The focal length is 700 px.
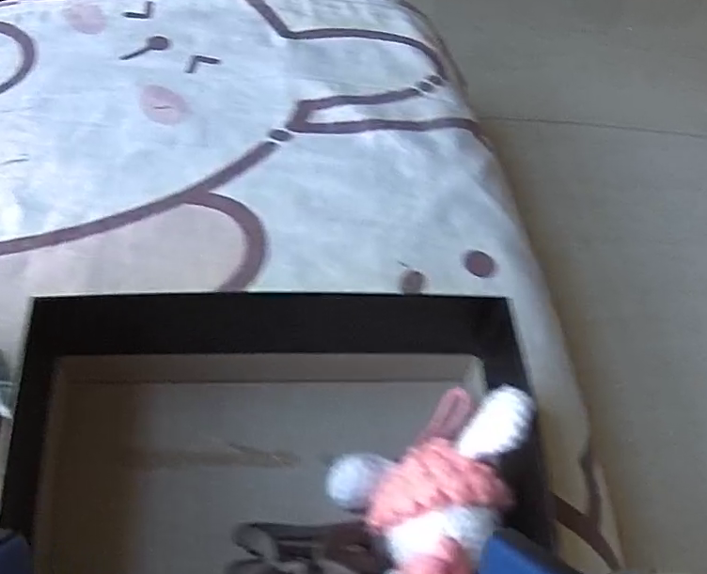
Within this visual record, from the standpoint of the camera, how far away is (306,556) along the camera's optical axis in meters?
0.24

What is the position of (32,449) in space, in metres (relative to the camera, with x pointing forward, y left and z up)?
(0.246, 0.124, -0.062)

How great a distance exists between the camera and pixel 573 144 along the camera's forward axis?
73.6cm

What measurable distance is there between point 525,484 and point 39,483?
0.19 metres

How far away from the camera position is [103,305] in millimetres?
262

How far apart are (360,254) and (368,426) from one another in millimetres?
104

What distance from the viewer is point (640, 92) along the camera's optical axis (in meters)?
0.83

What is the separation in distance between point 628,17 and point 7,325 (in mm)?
977

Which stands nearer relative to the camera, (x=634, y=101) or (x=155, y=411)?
(x=155, y=411)

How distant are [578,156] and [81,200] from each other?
534 millimetres

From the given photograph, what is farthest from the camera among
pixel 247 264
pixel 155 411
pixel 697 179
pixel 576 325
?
pixel 697 179

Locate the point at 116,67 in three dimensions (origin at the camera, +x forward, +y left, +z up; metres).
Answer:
(0.465, 0.165, 0.162)

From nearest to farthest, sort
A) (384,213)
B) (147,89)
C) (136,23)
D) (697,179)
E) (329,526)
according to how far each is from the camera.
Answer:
(329,526), (384,213), (147,89), (136,23), (697,179)

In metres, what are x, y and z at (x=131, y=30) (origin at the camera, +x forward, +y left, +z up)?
(0.490, 0.162, 0.199)

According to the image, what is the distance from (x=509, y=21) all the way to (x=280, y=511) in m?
0.80

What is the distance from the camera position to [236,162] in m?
0.41

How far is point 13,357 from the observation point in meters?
0.31

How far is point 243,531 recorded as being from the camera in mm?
257

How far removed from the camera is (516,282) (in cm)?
38.7

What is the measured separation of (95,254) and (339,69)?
0.737 feet

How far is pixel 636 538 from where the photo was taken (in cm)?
46.9

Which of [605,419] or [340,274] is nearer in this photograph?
[340,274]
